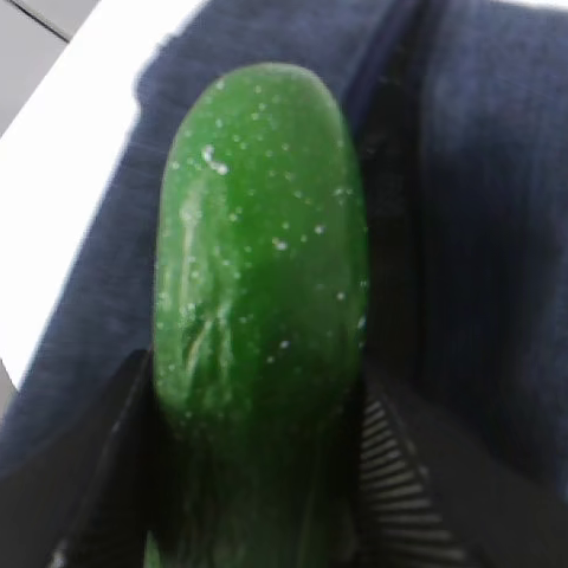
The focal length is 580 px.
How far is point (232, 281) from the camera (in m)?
0.091
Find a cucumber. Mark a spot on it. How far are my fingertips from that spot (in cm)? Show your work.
Where the fingertips would meet: pixel (250, 384), depth ≈ 12.1 cm
Cucumber: pixel (259, 237), depth ≈ 9.0 cm
Ahead = object depth - fingertip depth = 9.0 - 12.1 = -3.1 cm
Right of the fingertips ≈ 0.2 cm
Down from the fingertips ≈ -2.9 cm
Distance = √(ahead² + right² + down²) = √((-3.1)² + 0.2² + (-2.9)²) = 4.2 cm
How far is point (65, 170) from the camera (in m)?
0.502
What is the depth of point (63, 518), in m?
0.064
